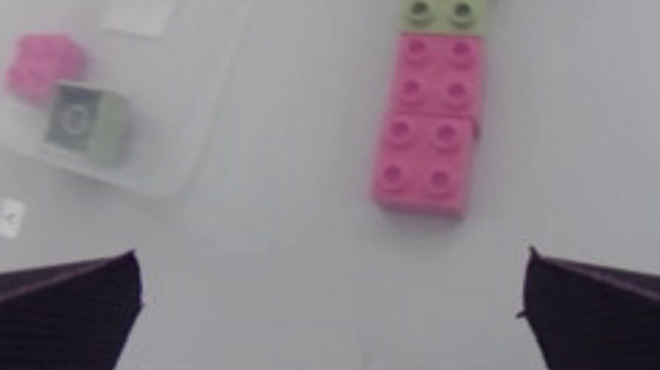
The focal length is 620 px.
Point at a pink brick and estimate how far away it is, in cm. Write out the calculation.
Location: (420, 182)
Edge pixels: (417, 212), (427, 117)
Span in pixels = √((427 − 417)² + (212 − 117)²) = 96 px
Physical span ≈ 3.3 cm
Depth = focal length × physical span ÷ span in pixels = 620 × 3.3 ÷ 96 = 21.3 cm
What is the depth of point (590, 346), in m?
0.081
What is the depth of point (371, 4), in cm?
26.2
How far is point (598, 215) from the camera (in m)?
0.204
